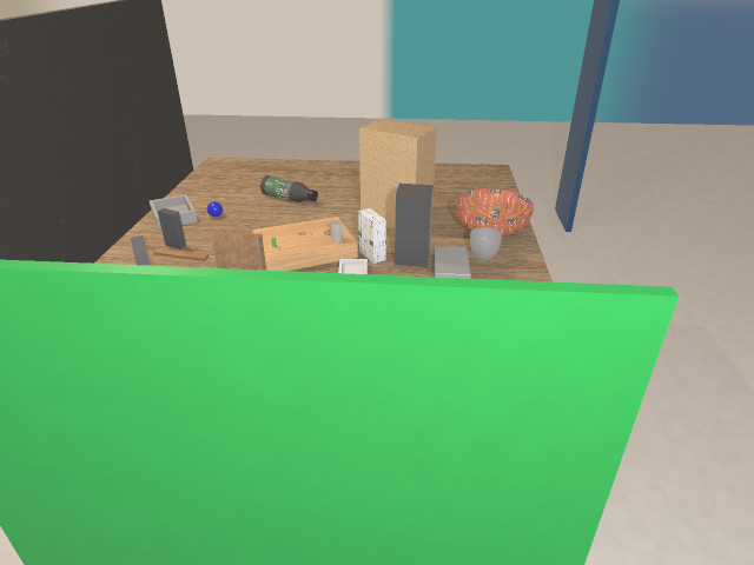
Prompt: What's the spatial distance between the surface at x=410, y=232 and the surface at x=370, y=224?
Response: 8.6 cm.

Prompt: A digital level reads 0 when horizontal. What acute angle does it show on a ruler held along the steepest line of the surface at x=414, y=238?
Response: 90 degrees.

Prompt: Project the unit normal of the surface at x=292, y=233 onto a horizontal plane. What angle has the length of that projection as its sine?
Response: 1 degree.

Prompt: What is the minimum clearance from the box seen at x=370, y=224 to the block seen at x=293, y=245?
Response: 1.3 cm.

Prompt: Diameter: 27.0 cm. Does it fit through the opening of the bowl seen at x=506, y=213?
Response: No.

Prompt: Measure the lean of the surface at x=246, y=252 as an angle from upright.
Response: 0 degrees.

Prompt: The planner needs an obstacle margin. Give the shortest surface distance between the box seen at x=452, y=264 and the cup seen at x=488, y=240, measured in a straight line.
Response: 1.0 cm.

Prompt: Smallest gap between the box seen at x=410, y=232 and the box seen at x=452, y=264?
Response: 0.9 cm.

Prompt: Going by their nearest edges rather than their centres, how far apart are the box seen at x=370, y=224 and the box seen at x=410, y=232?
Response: 2.2 cm.

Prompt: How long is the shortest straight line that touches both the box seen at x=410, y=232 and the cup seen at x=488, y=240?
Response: 8.6 cm.

